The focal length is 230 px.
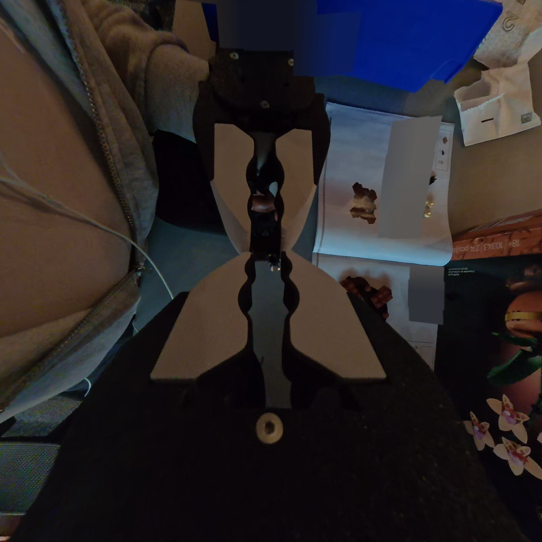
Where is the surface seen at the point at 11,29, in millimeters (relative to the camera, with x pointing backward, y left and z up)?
(-115, 131, 122)

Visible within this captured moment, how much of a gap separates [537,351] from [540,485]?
0.340ft

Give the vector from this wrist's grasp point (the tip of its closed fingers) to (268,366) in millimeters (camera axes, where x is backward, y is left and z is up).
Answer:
(-136, 1, -128)

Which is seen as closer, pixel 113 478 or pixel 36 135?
pixel 113 478

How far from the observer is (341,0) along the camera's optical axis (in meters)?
0.205

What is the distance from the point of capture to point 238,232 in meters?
0.145

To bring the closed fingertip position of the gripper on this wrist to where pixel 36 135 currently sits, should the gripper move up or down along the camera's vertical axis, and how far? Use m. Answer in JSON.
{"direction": "up", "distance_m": 0.063}

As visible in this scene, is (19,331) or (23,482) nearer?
(19,331)

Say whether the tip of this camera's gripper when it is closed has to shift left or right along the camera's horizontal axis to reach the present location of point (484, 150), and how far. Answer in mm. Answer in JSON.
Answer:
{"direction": "right", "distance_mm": 291}

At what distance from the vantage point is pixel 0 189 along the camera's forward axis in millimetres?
103

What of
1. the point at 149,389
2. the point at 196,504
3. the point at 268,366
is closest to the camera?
the point at 196,504

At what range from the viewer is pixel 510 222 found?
249 mm

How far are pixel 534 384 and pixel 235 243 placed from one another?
27.4 cm

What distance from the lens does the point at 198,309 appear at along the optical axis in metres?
0.085

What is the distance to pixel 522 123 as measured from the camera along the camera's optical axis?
307 mm

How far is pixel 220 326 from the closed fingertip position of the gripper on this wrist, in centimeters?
7.3

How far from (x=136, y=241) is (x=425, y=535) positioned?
24.2 cm

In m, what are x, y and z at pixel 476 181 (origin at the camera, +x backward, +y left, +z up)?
(-0.307, -0.278, 0.121)

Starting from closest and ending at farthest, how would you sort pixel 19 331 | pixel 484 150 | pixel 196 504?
pixel 196 504 → pixel 19 331 → pixel 484 150

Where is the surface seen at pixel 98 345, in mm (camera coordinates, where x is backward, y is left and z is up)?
(-188, 143, -62)

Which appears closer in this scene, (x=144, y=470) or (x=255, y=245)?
(x=144, y=470)

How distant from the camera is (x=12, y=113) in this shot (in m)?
0.112

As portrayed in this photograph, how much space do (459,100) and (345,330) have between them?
402mm

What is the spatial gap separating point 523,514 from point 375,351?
0.276 meters

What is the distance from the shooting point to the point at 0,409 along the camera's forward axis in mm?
122

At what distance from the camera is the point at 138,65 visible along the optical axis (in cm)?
20.1

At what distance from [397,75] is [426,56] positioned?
1.31 inches
